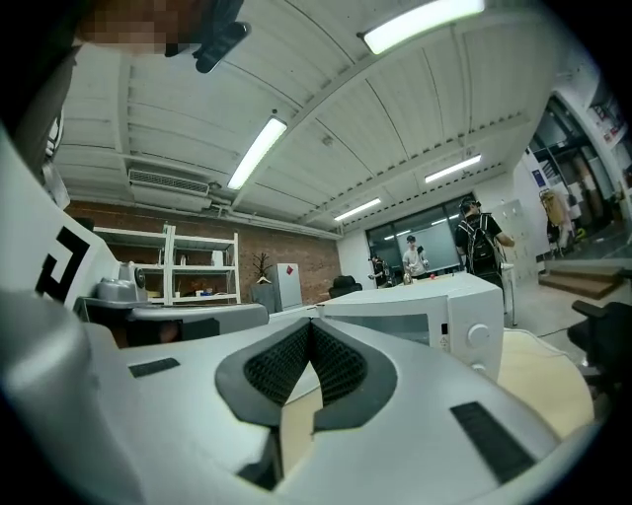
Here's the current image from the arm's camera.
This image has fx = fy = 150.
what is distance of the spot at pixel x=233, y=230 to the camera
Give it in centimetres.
294 centimeters
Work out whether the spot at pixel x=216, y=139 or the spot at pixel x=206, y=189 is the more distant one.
the spot at pixel x=206, y=189
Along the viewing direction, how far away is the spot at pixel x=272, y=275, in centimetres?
281 centimeters
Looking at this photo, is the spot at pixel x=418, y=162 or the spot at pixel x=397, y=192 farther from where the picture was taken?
the spot at pixel x=397, y=192
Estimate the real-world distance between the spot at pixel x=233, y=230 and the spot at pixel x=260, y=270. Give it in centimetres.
110 centimeters
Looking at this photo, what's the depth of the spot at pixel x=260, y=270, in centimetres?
269 centimeters
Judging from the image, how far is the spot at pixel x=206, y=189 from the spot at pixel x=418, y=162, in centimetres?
361 centimeters
